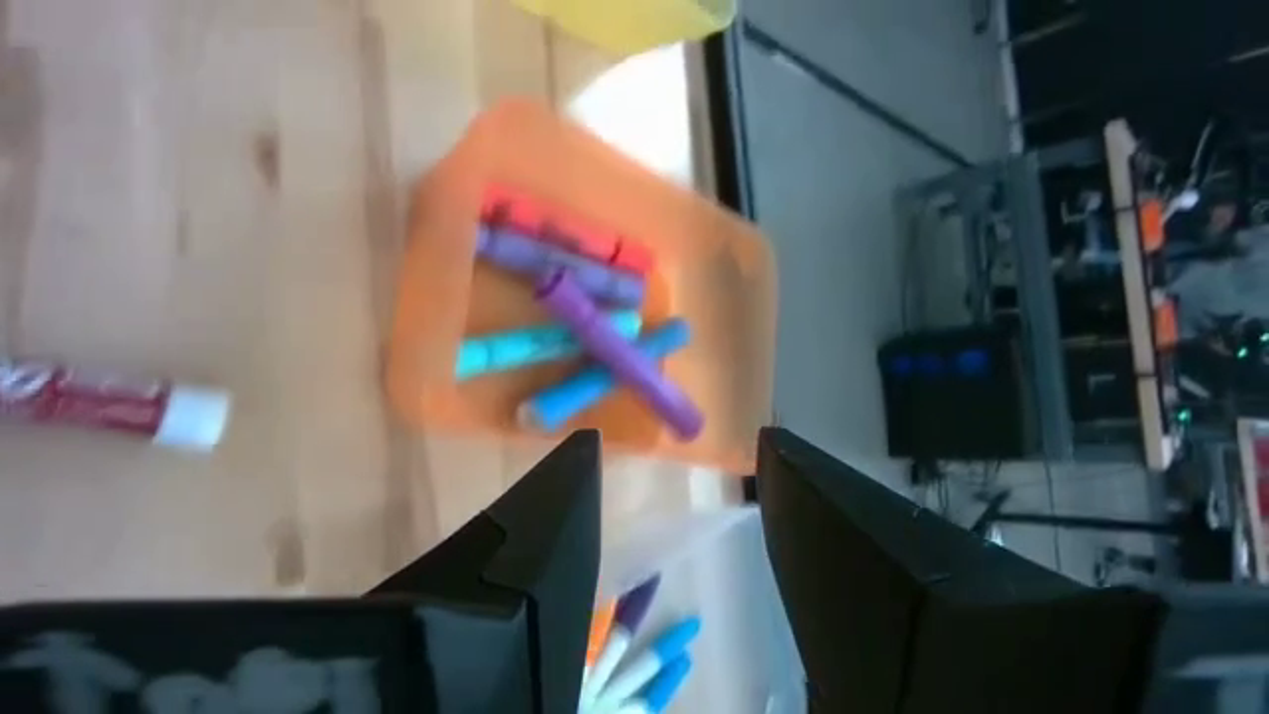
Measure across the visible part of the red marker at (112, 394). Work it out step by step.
Physical size: about 1.5 cm
Edges: (107, 428), (116, 375)
Size in pixels = sqrt((116 - 107)^2 + (428 - 375)^2) = 54 px
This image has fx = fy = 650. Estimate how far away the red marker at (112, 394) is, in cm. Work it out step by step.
Distance from the camera = focal length * physical size / size in pixels = 650 * 1.5 / 54 = 18.1 cm
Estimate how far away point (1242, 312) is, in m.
2.341
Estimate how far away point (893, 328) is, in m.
2.577
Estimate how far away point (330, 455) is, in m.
0.239
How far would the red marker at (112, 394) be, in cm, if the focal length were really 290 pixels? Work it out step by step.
Distance from the camera = focal length * physical size / size in pixels = 290 * 1.5 / 54 = 8.1 cm
